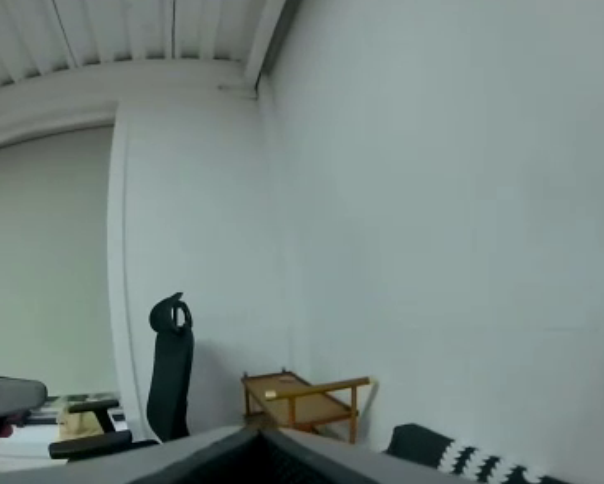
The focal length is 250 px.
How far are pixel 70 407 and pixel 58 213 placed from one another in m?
1.240

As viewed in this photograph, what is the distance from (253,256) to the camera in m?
1.431

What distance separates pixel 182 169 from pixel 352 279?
3.960ft

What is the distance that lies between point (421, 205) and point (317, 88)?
0.879 m

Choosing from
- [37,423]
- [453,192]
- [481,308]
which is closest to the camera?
[481,308]

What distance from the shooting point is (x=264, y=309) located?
135.6 centimetres

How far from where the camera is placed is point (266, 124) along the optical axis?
171.9cm

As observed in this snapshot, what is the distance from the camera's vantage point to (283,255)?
1.483 meters

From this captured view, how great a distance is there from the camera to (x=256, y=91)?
6.135ft

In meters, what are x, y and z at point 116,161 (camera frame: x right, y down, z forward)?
(-1.116, -0.568, 1.337)

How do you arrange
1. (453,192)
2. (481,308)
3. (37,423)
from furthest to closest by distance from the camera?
(37,423) > (453,192) > (481,308)

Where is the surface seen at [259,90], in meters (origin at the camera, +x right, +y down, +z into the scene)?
(-0.279, -1.155, 1.831)

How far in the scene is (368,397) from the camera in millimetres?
793

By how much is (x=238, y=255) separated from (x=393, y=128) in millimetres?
990

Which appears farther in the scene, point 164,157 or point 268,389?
point 164,157

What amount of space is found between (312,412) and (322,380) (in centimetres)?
36.3

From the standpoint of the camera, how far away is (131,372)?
3.301ft

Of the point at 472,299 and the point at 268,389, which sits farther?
the point at 268,389

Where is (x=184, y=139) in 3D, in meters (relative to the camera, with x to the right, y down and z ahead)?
(-0.733, -0.697, 1.533)

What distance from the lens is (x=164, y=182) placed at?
1.396 meters

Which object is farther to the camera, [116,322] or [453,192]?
[116,322]

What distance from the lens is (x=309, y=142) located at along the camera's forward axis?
51.14 inches

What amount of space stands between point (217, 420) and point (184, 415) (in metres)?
0.577
